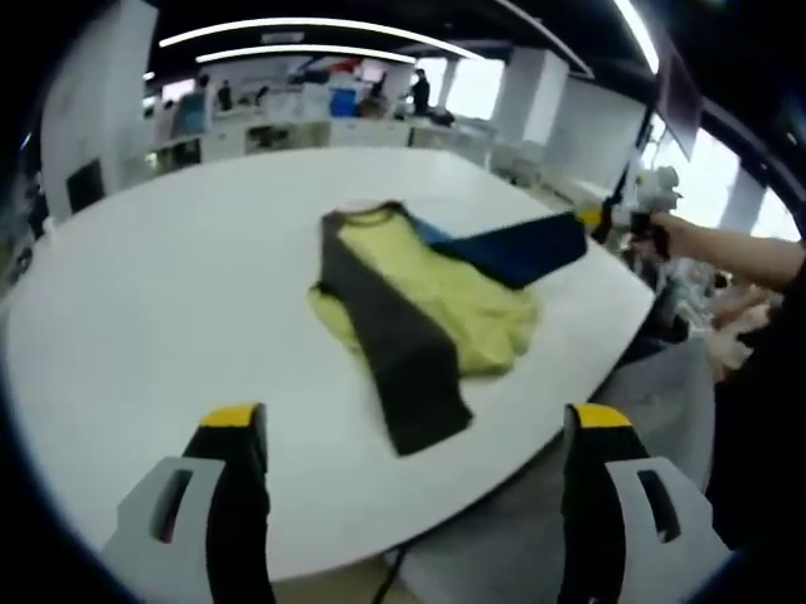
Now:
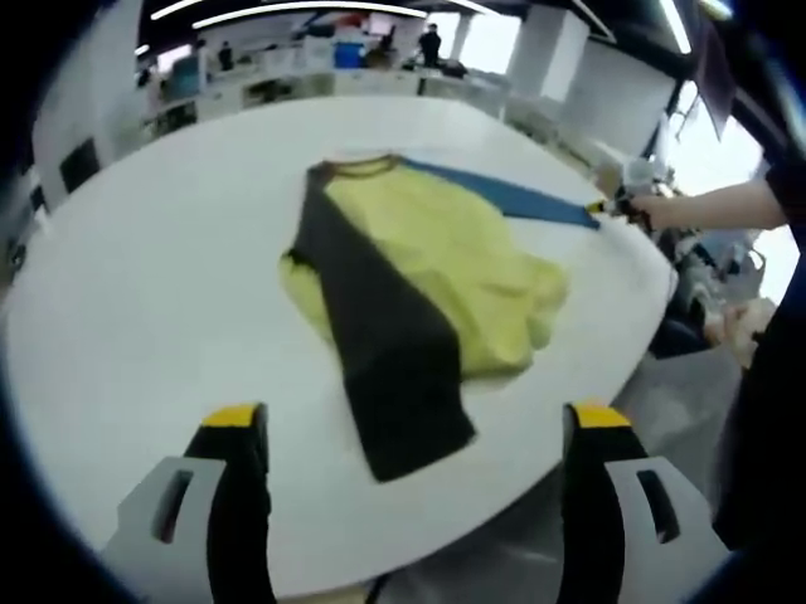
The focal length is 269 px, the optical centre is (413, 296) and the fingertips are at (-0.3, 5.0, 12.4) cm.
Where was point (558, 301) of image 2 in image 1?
[535, 319]
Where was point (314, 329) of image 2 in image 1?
[341, 342]
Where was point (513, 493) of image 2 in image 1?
[508, 469]
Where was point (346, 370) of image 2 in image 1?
[374, 372]
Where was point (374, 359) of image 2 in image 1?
[392, 363]
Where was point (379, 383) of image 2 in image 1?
[399, 377]
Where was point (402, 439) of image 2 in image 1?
[418, 421]
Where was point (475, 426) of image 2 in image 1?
[472, 411]
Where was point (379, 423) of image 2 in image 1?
[399, 409]
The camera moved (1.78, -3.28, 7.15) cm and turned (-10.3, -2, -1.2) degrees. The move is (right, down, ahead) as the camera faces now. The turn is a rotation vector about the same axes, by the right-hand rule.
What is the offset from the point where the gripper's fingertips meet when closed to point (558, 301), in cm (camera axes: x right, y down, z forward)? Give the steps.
In image 1: (535, 319)
Lens distortion: too large to triangulate
Depth ~ 29.9 cm
Right of the camera ~ 18.1 cm
Down from the camera ~ 0.7 cm
Offset = (right, down, depth) - fingertips = (18.1, 0.7, 29.9) - (-0.3, 5.0, 12.4) = (18.4, -4.3, 17.5) cm
Between the fingers? no
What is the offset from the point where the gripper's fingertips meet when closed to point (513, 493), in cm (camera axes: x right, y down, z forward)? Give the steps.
In image 1: (508, 469)
Lens distortion: too large to triangulate
Depth ~ 16.6 cm
Right of the camera ~ 8.3 cm
Down from the camera ~ 16.4 cm
Offset = (right, down, depth) - fingertips = (8.3, 16.4, 16.6) - (-0.3, 5.0, 12.4) = (8.6, 11.4, 4.2) cm
Between the fingers? no
